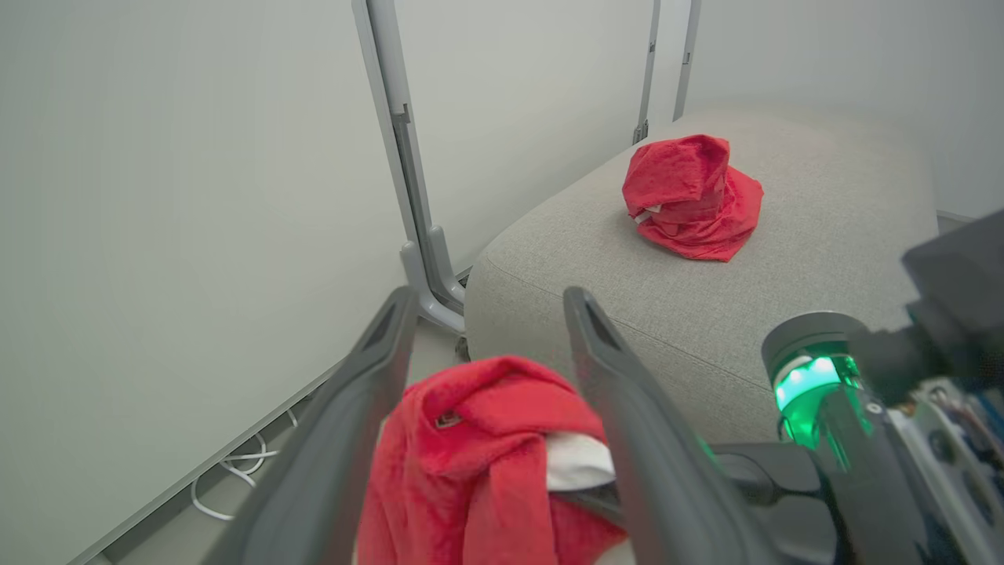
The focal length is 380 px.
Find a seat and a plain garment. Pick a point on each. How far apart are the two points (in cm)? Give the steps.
Seat: at (823, 259), depth ≈ 44.4 cm
Plain garment: at (689, 195), depth ≈ 42.3 cm
Gap across the image ≈ 18.7 cm
Depth gap = 44.4 - 42.3 = 2.1 cm
Distance = √(gap across the image² + depth gap²) = √(18.7² + 2.1²) = 18.8 cm
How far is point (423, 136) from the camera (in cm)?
75.7
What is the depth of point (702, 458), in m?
0.056
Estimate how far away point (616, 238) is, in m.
0.525
